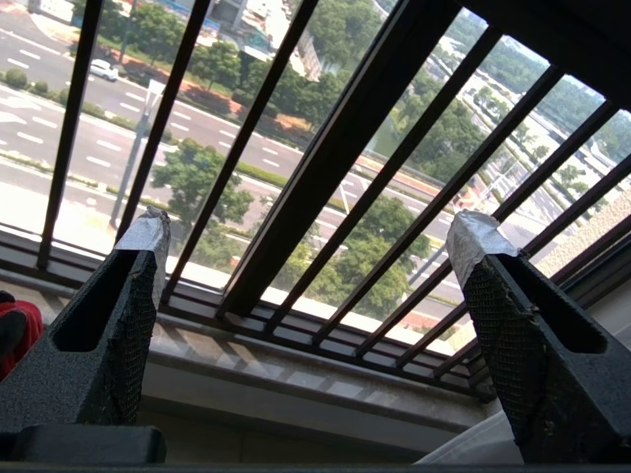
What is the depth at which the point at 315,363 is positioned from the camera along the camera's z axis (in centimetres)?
108.8

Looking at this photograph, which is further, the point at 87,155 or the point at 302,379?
the point at 302,379

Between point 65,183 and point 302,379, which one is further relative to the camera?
point 302,379

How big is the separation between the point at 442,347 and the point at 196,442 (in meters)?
0.698

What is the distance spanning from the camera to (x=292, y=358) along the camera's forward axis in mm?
1068

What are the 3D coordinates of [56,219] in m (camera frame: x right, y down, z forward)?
(-0.522, -0.034, 0.806)

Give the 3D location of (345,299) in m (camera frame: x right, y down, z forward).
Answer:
(0.070, 0.154, 1.045)

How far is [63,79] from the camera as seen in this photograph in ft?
2.110

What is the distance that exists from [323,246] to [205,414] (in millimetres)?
589

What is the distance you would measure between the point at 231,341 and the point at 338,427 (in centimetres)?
47.9

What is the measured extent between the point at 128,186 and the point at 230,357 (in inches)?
17.92

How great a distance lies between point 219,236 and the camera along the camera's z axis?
904 mm

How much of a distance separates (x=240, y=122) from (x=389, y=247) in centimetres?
43.0

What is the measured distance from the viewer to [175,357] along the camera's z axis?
3.023 ft

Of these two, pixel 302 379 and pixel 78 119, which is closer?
pixel 78 119

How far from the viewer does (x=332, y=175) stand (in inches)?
30.72

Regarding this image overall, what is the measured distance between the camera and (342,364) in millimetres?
1107

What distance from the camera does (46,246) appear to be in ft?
2.689

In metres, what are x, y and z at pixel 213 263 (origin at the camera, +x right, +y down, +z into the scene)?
(-0.232, 0.060, 0.948)

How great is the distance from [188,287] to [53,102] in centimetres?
47.4

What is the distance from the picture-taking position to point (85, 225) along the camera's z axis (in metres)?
0.834
